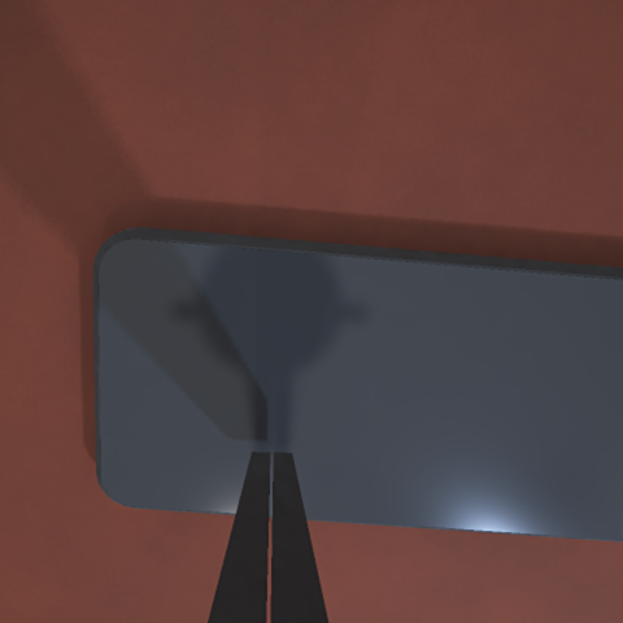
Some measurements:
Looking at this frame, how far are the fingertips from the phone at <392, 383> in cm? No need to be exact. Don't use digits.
four centimetres
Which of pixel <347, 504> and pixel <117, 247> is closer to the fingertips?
pixel <347, 504>
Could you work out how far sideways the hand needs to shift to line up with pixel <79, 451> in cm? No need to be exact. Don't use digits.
five centimetres left
